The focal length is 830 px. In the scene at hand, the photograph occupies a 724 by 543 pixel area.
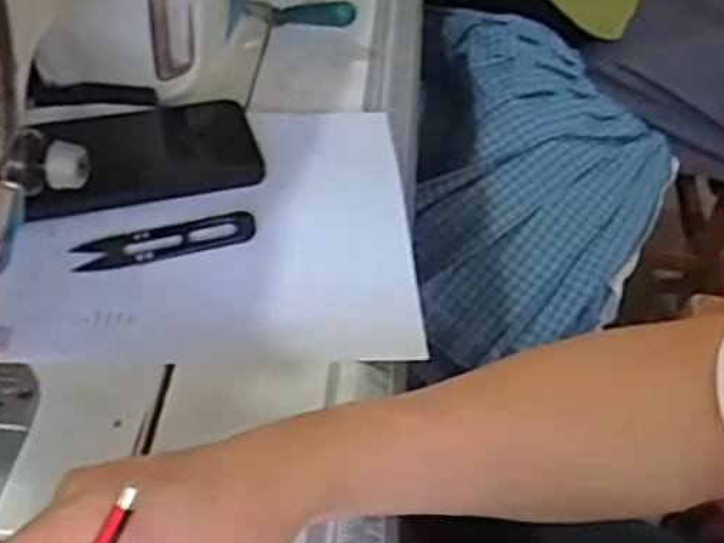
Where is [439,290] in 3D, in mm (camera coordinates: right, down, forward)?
(78, 22, 851)

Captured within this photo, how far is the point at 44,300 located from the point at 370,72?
322 mm

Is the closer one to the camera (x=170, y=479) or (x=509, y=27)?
(x=170, y=479)

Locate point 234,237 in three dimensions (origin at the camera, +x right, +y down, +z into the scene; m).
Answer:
(-0.072, -0.018, 0.473)

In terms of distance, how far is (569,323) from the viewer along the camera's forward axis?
0.850 metres

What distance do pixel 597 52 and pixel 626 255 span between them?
0.503 metres

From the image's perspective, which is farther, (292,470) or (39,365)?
(39,365)

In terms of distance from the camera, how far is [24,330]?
0.424 m

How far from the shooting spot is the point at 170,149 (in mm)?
593

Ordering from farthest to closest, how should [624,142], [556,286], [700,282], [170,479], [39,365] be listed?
[700,282] → [624,142] → [556,286] → [39,365] → [170,479]

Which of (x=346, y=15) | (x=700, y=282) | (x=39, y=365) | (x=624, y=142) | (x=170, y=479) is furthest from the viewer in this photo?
(x=700, y=282)

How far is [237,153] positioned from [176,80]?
0.219 ft

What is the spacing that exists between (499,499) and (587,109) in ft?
2.208

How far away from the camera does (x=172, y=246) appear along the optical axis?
46.7 cm

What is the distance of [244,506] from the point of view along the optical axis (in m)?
0.297

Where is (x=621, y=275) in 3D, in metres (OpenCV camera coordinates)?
(0.269, 0.006, 0.872)

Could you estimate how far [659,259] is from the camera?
1.539 metres

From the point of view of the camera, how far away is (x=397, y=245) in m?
0.467

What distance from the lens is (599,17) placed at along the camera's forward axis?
1.272 meters

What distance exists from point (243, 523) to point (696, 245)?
4.543 feet

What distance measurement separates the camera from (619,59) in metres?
1.270

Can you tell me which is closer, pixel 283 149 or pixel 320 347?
pixel 320 347

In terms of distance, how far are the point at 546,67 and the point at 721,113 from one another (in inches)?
18.42
